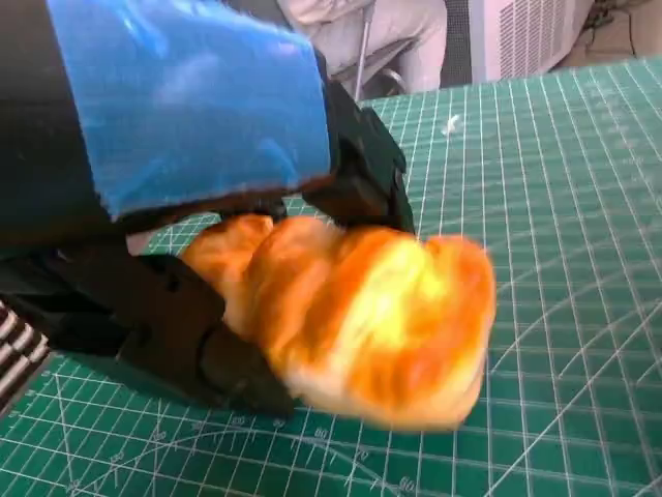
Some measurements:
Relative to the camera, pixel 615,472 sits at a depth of 11 cm.
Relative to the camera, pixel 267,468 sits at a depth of 13 cm.
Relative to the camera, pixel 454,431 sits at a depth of 12 cm.
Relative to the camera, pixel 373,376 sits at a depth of 10 cm.
